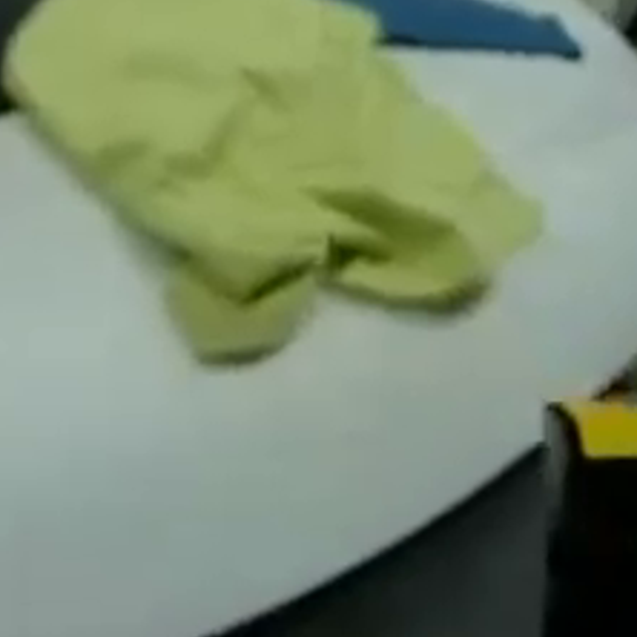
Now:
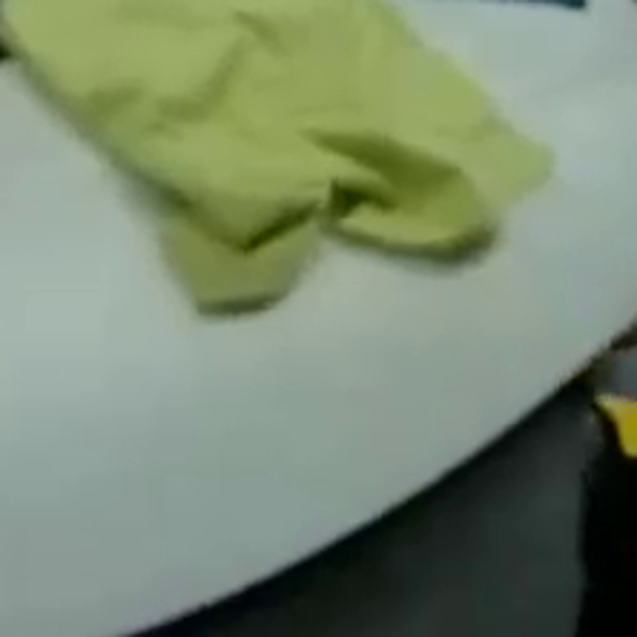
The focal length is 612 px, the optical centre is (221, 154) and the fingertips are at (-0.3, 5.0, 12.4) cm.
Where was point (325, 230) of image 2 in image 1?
[322, 285]
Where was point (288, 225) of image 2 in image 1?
[287, 278]
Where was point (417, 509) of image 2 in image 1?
[416, 547]
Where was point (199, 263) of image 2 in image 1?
[202, 316]
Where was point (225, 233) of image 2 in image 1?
[227, 288]
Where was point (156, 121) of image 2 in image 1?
[162, 178]
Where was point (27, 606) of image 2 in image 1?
[36, 634]
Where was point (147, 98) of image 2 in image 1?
[154, 154]
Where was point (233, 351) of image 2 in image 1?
[232, 400]
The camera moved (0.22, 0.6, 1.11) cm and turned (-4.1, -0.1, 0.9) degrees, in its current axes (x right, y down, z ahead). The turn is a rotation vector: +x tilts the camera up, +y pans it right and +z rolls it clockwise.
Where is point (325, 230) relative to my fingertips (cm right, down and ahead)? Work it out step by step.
In image 1: (322, 285)
Lens distortion: small
Without the rotation = (322, 285) rotated by (4.1, 0.1, -0.9) degrees = (324, 238)
Shift in y = 238 − 230 = 8 px, too small to triangulate
Depth by eye ≈ 31.4 cm
Right of the camera = (x − centre x) × depth ÷ focal length = (325 − 221) × 31.4 ÷ 612 = 5.3 cm
Down from the camera = (y − centre y) × depth ÷ focal length = (230 − 154) × 31.4 ÷ 612 = 3.9 cm
From the fingertips = (right, down, depth) − fingertips = (5.3, 3.9, 31.4) − (-0.3, 5.0, 12.4) = (5.6, -1.1, 19.0) cm
Between the fingers? no
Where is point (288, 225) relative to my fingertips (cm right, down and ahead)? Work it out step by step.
In image 1: (287, 278)
Lens distortion: small
Without the rotation = (287, 278) rotated by (4.1, 0.1, -0.9) degrees = (289, 232)
Shift in y = 232 − 225 = 7 px, too small to triangulate
Depth by eye ≈ 28.2 cm
Right of the camera = (x − centre x) × depth ÷ focal length = (288 − 221) × 28.2 ÷ 612 = 3.1 cm
Down from the camera = (y − centre y) × depth ÷ focal length = (225 − 154) × 28.2 ÷ 612 = 3.3 cm
From the fingertips = (right, down, depth) − fingertips = (3.1, 3.3, 28.2) − (-0.3, 5.0, 12.4) = (3.4, -1.7, 15.8) cm
Between the fingers? no
